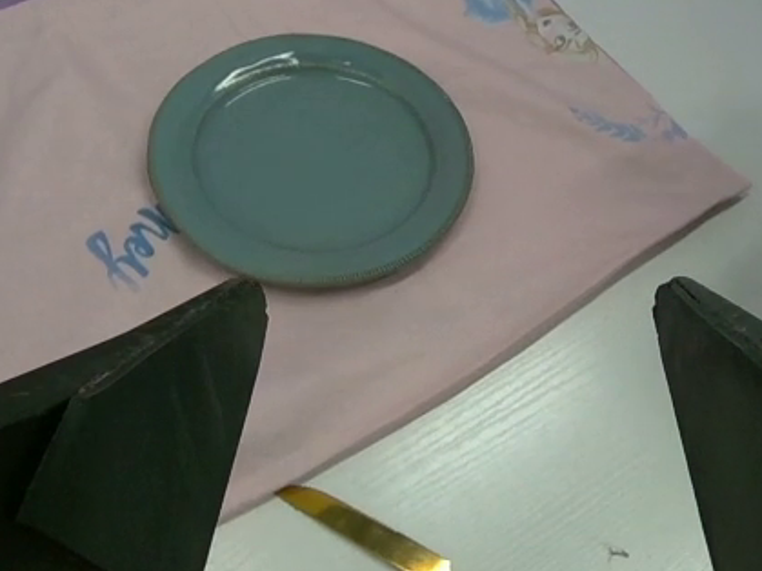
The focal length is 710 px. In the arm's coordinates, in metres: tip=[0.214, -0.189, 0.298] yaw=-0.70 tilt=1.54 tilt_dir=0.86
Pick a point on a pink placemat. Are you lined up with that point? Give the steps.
Pink placemat: at (44, 250)
Going straight down, the gripper lands at: (365, 557)
Gap right in the picture ≈ -0.208 m
Gap up in the picture ≈ 0.158 m
Picture right, in the arm's axes = (cos(yaw), sin(yaw)) = (cos(-0.70), sin(-0.70)) = (0.765, -0.644)
Picture up, in the arm's axes = (-sin(yaw), cos(yaw)) = (0.644, 0.765)
Move = gap right × picture right + gap up × picture up = -0.208 × (0.765, -0.644) + 0.158 × (0.644, 0.765) = (-0.057, 0.255) m
Goal = tip + move = (0.214, -0.189) + (-0.057, 0.255) = (0.157, 0.066) m
Length of the move = √((-0.057)² + 0.255²) = 0.261 m
Lined up (within 0.02 m)? 0.261 ≥ 0.02, so no
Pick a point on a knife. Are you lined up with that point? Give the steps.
Knife: at (331, 513)
Going straight down, the gripper lands at: (365, 557)
Gap right in the picture ≈ -0.020 m
Gap up in the picture ≈ 0.020 m
Picture right, in the arm's axes = (cos(yaw), sin(yaw)) = (cos(-0.70), sin(-0.70)) = (0.765, -0.644)
Picture up, in the arm's axes = (-sin(yaw), cos(yaw)) = (0.644, 0.765)
Move = gap right × picture right + gap up × picture up = -0.020 × (0.765, -0.644) + 0.020 × (0.644, 0.765) = (-0.002, 0.028) m
Goal = tip + move = (0.214, -0.189) + (-0.002, 0.028) = (0.212, -0.161) m
Length of the move = √((-0.002)² + 0.028²) = 0.028 m
Lined up (within 0.02 m)? 0.028 ≥ 0.02, so no
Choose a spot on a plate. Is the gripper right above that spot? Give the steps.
Plate: at (311, 159)
Going straight down, the gripper lands at: (365, 557)
Gap right in the picture ≈ -0.062 m
Gap up in the picture ≈ 0.251 m
Picture right, in the arm's axes = (cos(yaw), sin(yaw)) = (cos(-0.70), sin(-0.70)) = (0.765, -0.644)
Picture up, in the arm's axes = (-sin(yaw), cos(yaw)) = (0.644, 0.765)
Move = gap right × picture right + gap up × picture up = -0.062 × (0.765, -0.644) + 0.251 × (0.644, 0.765) = (0.114, 0.232) m
Goal = tip + move = (0.214, -0.189) + (0.114, 0.232) = (0.328, 0.043) m
Length of the move = √(0.114² + 0.232²) = 0.258 m
Lined up (within 0.02 m)? 0.258 ≥ 0.02, so no
